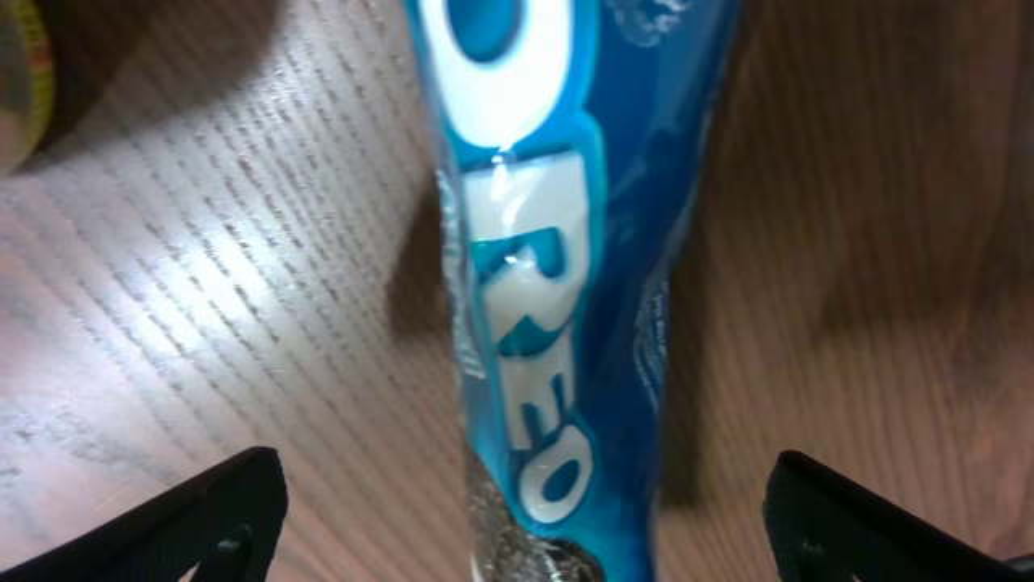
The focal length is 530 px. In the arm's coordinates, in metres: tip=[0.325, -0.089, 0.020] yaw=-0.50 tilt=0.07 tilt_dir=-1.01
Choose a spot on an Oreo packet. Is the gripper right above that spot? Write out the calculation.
Oreo packet: at (569, 81)
Spot straight below the gripper: (515, 477)
Error right in the picture ≈ 0.005 m
Error up in the picture ≈ 0.069 m
Picture right, in the arm's axes = (cos(yaw), sin(yaw)) = (cos(-0.50), sin(-0.50)) = (0.878, -0.479)
Picture up, in the arm's axes = (-sin(yaw), cos(yaw)) = (0.479, 0.878)
Move = error right * picture right + error up * picture up = 0.005 * (0.878, -0.479) + 0.069 * (0.479, 0.878) = (0.037, 0.058) m
Target = tip + move = (0.325, -0.089) + (0.037, 0.058) = (0.362, -0.031) m
Distance to move = sqrt(0.037^2 + 0.058^2) = 0.069 m
Lined up (within 0.02 m)? 0.069 >= 0.02, so no
